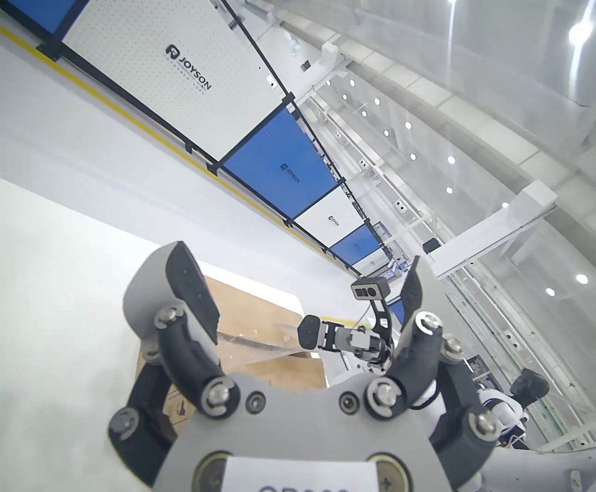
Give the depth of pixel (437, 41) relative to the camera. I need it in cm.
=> 407.2 cm
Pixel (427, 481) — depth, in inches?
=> 1.7 in
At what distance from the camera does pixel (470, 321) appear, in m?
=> 6.174 m
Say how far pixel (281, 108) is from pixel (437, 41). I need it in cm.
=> 436.5 cm
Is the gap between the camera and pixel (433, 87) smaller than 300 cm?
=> No
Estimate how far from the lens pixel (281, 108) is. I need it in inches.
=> 87.4 in
